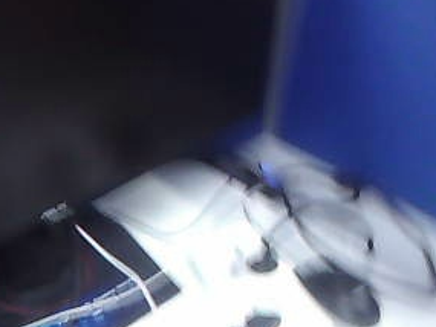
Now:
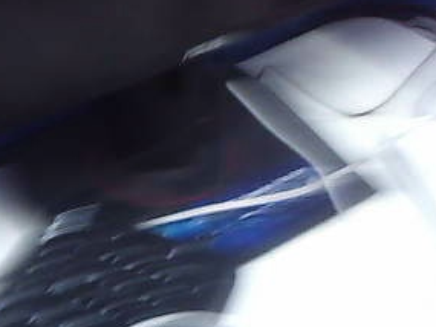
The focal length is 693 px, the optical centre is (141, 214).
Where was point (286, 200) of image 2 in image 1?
[119, 301]
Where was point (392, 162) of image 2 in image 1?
[189, 268]
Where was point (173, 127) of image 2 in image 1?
[41, 258]
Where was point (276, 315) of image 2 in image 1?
out of view
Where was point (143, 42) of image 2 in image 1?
[8, 219]
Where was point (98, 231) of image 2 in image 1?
out of view
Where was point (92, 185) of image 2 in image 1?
out of view
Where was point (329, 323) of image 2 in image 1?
out of view
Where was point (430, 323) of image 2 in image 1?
out of view
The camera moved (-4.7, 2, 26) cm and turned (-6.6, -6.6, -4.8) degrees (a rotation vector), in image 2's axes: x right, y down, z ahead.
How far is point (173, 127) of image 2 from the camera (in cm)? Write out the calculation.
Match in image 1: (41, 258)
Lens distortion: small
Corrected for the turn = (41, 258) rotated by (6.6, 6.6, 4.8) degrees = (122, 173)
Disparity in x = 122 - 173 = -51 px
Pixels from centre = 122 - 141 = -19 px
Depth = (focal length * move right - pixels from centre * move ahead) / disparity = (693 * (-4.7) - (-19) * 26) / (-51) = (-3257.1 - (-494)) / (-51) = -2763.1 / (-51) = 54.2 cm
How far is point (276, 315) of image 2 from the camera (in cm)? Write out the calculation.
Match in image 1: out of view, so can't triangulate
Depth by eye: about 45.8 cm
